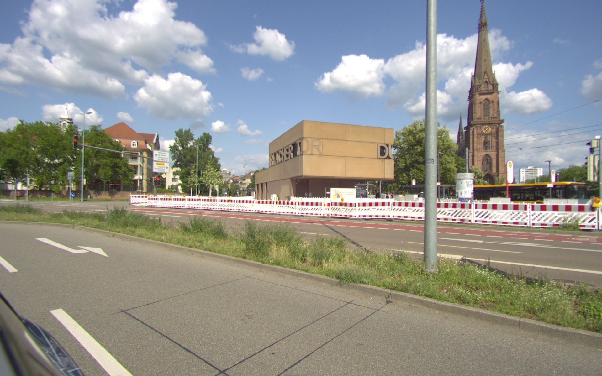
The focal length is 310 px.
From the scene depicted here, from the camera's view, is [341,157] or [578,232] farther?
[341,157]

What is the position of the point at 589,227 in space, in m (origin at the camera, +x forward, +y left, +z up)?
(12.01, -11.26, -1.50)

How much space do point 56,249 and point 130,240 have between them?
1.83 m

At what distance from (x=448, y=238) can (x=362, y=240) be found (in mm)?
3014

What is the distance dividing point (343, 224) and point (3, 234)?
13.7 metres

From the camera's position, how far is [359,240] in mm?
10493

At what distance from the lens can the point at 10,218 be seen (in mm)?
16732

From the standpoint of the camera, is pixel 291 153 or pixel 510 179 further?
pixel 291 153

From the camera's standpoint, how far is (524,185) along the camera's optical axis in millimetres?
32439

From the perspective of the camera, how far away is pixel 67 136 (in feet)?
260

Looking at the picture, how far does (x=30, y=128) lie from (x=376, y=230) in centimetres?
9599

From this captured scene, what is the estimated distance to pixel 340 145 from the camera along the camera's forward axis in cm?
2760

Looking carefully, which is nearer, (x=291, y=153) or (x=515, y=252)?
(x=515, y=252)

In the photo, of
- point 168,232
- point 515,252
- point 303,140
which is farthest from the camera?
point 303,140

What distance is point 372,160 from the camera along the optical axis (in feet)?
93.8

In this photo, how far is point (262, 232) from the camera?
919cm

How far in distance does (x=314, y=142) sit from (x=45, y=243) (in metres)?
20.6

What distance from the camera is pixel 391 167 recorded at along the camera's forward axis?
29.2m

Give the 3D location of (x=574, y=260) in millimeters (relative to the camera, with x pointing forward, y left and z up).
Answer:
(7140, -6342, -1633)

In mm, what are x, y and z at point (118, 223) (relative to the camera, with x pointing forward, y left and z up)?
(12738, 7220, -1461)

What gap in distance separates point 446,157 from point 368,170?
52475 mm

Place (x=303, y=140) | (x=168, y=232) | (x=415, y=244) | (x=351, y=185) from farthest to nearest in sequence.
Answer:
(x=351, y=185)
(x=303, y=140)
(x=168, y=232)
(x=415, y=244)

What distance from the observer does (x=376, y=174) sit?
2873 centimetres
